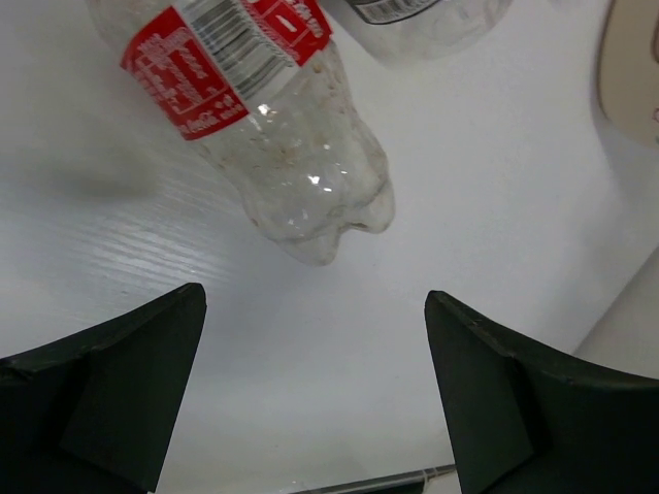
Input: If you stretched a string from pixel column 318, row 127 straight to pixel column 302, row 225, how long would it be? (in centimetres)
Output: 4.0
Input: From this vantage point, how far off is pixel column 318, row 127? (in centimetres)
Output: 12.9
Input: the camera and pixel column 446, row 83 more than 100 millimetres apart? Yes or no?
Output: Yes.
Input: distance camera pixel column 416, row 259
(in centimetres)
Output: 28.6
